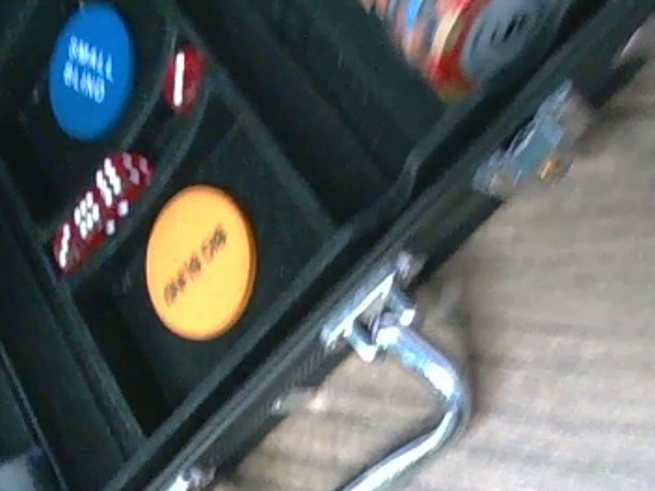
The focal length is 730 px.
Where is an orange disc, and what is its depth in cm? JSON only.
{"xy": [200, 263], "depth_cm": 24.1}
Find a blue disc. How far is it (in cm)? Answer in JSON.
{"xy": [92, 53], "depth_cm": 27.1}
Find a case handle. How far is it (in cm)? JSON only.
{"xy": [378, 324], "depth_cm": 18.4}
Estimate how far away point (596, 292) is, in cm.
17.9
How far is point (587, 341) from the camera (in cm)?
18.0
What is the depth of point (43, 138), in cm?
29.4
